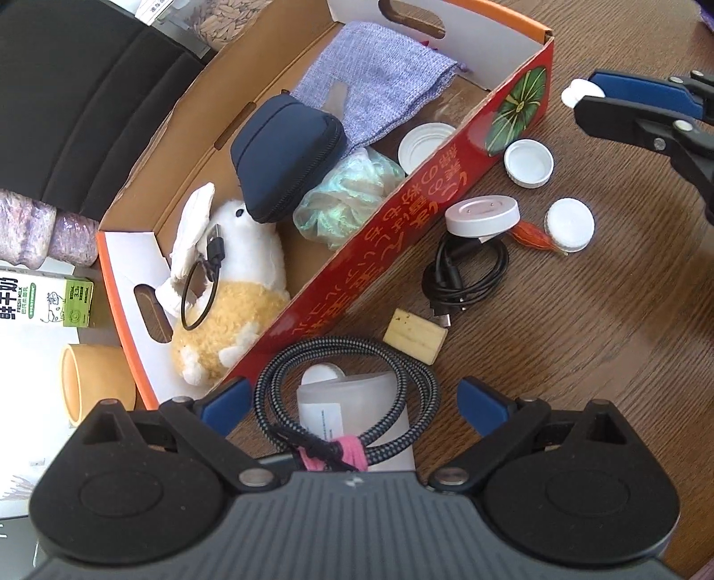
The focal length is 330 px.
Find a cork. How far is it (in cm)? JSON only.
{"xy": [415, 334], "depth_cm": 18.1}
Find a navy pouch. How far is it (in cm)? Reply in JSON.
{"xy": [285, 156], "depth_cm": 16.4}
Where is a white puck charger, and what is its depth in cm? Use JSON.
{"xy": [482, 214], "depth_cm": 15.3}
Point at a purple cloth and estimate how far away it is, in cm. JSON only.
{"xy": [379, 85], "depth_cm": 17.8}
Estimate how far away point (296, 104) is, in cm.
19.0
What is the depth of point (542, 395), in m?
0.159
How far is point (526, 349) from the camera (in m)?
0.166
